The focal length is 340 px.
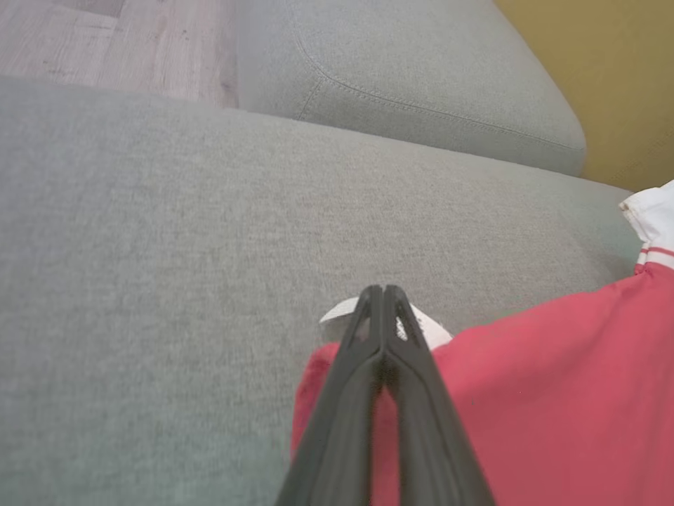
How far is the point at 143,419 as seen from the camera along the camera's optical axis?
0.427ft

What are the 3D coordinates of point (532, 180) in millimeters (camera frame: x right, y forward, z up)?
(206, 343, 77)

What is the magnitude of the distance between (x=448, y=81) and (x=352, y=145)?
276mm

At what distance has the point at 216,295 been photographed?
0.165 m

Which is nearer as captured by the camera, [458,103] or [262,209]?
[262,209]

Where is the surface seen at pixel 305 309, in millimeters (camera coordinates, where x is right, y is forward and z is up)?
(-15, 173, -28)

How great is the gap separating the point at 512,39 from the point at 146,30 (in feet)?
2.815

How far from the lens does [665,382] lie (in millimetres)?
191

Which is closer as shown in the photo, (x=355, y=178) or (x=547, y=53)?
(x=355, y=178)

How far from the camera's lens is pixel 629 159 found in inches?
22.46

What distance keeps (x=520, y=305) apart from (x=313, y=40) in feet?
1.246

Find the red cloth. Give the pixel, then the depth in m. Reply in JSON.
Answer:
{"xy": [564, 393], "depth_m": 0.167}

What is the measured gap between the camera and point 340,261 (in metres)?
0.196

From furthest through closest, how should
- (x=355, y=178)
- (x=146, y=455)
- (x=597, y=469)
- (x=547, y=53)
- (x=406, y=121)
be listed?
1. (x=547, y=53)
2. (x=406, y=121)
3. (x=355, y=178)
4. (x=597, y=469)
5. (x=146, y=455)

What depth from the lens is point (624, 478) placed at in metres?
0.154

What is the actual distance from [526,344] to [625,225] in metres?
0.308

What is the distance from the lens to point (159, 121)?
0.228 meters

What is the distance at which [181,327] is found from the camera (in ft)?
0.501
